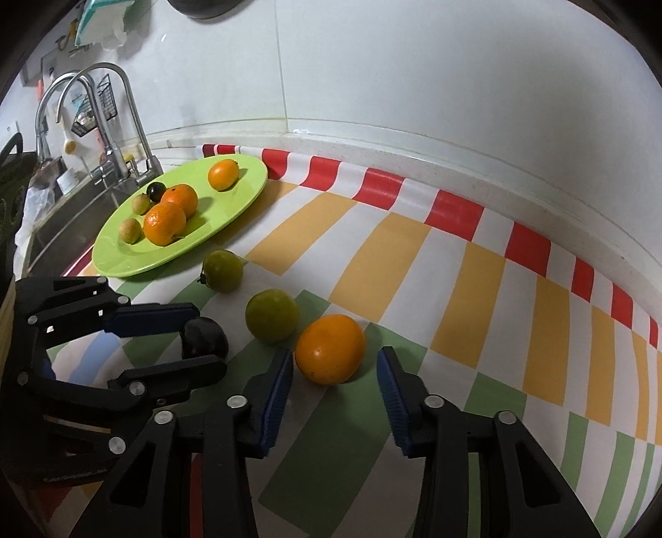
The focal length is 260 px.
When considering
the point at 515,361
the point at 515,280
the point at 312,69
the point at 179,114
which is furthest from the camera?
the point at 179,114

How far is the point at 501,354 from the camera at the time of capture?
0.406ft

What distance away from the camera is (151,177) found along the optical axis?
298 mm

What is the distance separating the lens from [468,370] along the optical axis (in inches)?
4.74

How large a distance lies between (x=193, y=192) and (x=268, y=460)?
230 mm

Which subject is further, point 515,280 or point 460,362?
point 515,280

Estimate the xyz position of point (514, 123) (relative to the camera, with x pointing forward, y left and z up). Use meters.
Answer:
(0.136, -0.144, 0.129)

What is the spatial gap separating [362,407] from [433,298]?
8.1cm

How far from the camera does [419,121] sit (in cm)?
18.2

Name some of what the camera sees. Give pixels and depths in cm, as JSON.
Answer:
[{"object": "green plate", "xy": [248, 186], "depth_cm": 22.3}, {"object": "dark fruit", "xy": [205, 339], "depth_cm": 11.4}, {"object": "striped cloth", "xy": [455, 290], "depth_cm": 15.6}]

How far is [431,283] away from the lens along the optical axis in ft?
0.525

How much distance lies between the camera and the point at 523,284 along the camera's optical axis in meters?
0.156

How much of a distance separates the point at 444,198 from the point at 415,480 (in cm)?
20.8

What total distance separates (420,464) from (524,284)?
14.9 centimetres

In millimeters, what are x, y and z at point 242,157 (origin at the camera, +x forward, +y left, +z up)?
(271, 113, 156)

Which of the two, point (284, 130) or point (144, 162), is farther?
point (144, 162)

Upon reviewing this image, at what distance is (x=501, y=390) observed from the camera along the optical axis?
110 millimetres

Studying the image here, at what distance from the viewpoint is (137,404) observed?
0.067m
